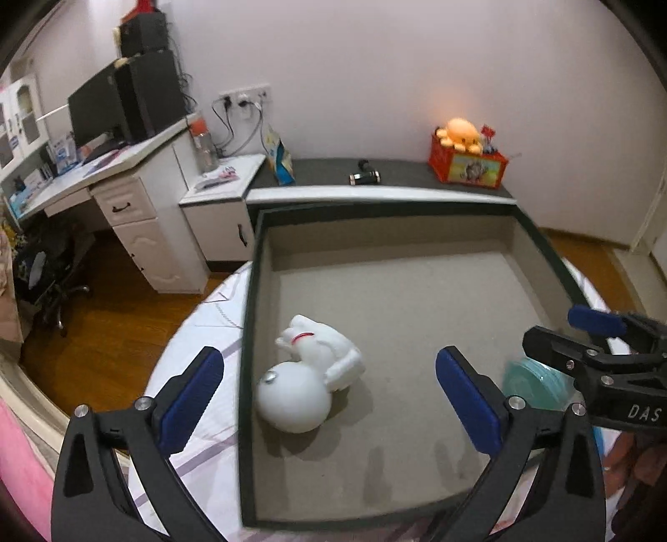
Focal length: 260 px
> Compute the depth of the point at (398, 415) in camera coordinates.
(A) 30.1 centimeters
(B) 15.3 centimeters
(B)
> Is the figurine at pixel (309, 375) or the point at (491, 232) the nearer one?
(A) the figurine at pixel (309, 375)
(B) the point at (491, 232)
(A)
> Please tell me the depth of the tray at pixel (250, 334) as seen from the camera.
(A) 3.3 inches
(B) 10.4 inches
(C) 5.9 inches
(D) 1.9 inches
(C)
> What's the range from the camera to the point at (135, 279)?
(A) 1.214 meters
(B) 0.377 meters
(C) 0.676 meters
(A)
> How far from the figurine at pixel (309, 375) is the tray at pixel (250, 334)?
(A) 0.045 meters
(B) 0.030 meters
(A)
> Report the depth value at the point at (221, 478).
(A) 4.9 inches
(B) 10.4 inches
(A)
